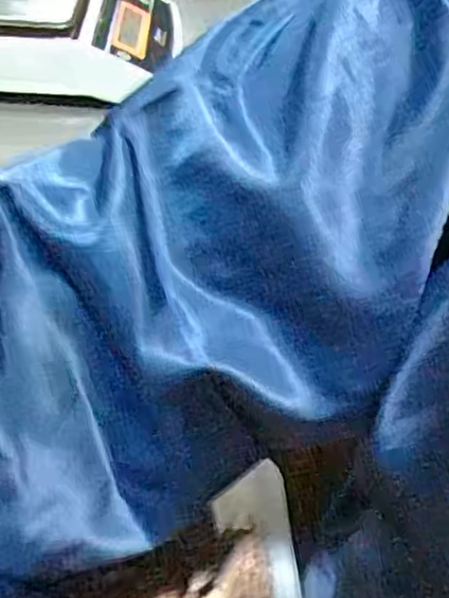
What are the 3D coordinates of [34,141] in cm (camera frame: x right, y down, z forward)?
(-20.0, -16.6, 72.2)

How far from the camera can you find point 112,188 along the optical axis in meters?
0.20

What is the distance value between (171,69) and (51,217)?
0.06 m

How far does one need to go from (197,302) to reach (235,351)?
19 mm

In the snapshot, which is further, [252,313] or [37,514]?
[37,514]

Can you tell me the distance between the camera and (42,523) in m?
0.22

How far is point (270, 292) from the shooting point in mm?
194

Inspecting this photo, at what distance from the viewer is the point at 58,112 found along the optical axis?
680 millimetres

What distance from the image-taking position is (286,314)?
0.644 feet

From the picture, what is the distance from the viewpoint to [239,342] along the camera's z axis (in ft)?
0.66

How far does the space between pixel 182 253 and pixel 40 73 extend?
1.782 ft

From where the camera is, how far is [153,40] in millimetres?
711

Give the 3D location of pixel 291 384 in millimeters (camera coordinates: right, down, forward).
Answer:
(21, 27, 204)

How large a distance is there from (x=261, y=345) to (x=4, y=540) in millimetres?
103

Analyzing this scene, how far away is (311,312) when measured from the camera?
7.66 inches

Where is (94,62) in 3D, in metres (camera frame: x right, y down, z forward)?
(-0.124, -0.227, 0.657)

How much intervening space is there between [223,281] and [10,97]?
1.917 ft

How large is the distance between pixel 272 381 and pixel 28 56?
551 mm

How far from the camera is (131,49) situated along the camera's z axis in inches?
26.72
